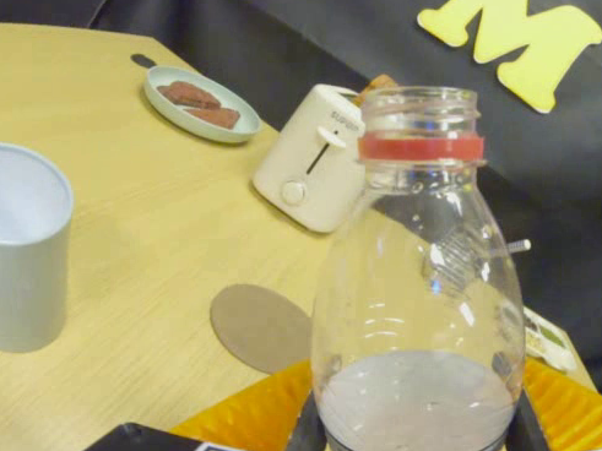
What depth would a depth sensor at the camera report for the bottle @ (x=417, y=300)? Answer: 8.9 cm.
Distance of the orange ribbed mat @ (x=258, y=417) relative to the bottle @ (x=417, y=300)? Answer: 6.3 cm.
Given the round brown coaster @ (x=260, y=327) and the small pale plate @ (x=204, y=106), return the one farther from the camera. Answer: The small pale plate.
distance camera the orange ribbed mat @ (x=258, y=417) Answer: 10.6 cm.
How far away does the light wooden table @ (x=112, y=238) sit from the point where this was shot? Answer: 28.9 cm.
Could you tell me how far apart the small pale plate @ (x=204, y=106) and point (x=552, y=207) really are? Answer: 70.0 cm.
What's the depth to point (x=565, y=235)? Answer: 71.7 cm.
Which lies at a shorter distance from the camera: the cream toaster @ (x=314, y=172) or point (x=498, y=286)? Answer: Point (x=498, y=286).
